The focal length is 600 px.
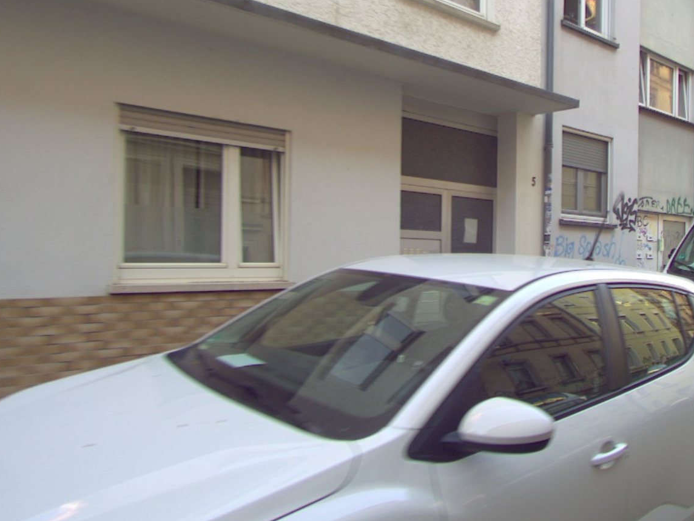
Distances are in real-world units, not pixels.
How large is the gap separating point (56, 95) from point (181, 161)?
1134mm

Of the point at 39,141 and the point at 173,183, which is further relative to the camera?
the point at 173,183

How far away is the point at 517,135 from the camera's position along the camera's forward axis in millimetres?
7506

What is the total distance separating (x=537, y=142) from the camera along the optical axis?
7704 mm

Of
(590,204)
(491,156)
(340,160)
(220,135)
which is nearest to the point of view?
(220,135)

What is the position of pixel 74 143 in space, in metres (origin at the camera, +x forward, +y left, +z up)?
(4.82, 2.01, 0.85)

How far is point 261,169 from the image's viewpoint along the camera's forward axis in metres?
6.01

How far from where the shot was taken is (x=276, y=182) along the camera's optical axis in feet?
19.3

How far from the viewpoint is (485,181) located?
7.73 meters

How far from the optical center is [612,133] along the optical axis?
8723 millimetres

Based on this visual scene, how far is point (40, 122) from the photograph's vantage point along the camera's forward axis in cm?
468

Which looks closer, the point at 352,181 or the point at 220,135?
the point at 220,135

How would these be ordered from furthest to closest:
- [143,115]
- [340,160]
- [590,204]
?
[590,204] → [340,160] → [143,115]

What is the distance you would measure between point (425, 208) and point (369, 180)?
1066 millimetres

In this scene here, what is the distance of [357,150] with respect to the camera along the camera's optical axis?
6180mm

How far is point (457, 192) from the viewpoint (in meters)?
7.36

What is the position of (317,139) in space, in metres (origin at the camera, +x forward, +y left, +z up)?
(5.92, 0.26, 1.13)

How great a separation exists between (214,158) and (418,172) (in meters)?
2.43

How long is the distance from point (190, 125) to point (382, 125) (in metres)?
2.01

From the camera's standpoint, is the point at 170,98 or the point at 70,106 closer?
the point at 70,106

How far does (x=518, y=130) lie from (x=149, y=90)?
4.47 metres

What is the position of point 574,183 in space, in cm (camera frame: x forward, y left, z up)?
(835, -329, 107)

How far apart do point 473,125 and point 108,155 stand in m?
4.37
